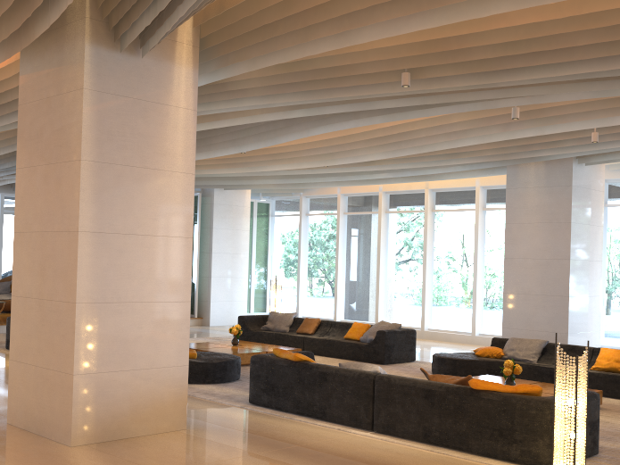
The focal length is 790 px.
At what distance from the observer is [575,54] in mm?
7303

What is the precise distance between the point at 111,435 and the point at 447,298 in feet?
40.2

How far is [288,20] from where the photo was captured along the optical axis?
693 cm

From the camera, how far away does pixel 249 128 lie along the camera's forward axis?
41.3 ft

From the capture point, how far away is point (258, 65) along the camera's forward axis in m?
7.60

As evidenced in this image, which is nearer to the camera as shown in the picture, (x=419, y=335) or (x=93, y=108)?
(x=93, y=108)

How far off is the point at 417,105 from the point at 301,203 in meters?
11.8

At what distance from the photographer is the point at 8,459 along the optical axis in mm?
6292

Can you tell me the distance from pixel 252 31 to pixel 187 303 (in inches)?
104

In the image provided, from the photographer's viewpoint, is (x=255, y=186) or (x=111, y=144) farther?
(x=255, y=186)

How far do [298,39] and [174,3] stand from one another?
4.12 ft

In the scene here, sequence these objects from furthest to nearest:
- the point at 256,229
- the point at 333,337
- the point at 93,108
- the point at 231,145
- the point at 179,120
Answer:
1. the point at 256,229
2. the point at 333,337
3. the point at 231,145
4. the point at 179,120
5. the point at 93,108

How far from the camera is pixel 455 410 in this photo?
23.3 feet

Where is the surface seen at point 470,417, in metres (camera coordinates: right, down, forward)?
(1.42, 1.64, 7.00)

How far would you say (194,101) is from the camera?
7.77 metres

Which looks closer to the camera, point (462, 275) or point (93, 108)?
point (93, 108)

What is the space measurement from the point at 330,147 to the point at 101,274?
7798 mm

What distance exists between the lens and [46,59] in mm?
7391

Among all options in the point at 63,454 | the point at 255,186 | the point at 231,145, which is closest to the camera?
the point at 63,454

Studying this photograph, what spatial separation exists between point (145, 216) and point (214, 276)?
508 inches

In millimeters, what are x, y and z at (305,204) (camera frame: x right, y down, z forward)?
(-125, -747, 21503)

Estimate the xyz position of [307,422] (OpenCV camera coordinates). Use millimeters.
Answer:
(-29, 1983, 8202)

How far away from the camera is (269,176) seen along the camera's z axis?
18.3m
